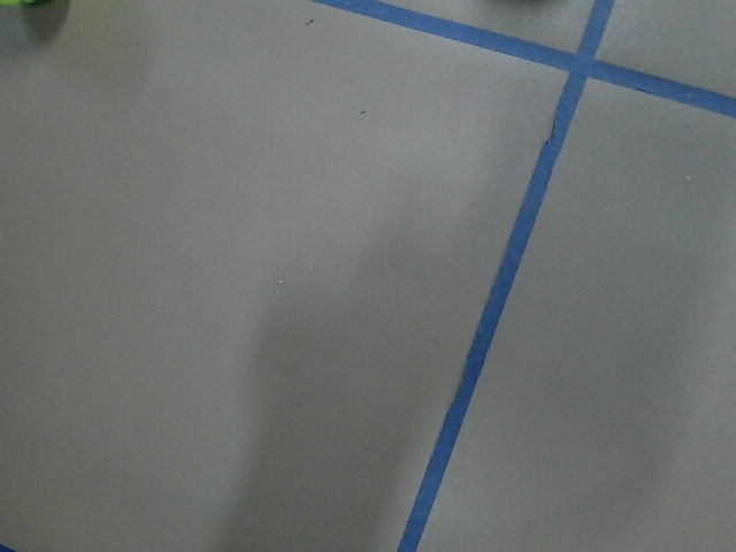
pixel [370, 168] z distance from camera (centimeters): 31
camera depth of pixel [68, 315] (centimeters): 34
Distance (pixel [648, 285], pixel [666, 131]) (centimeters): 8
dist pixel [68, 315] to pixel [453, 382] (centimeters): 24
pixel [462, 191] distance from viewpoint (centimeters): 30
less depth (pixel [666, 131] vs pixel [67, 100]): pixel [666, 131]
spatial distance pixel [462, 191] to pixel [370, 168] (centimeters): 5
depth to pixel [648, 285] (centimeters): 28
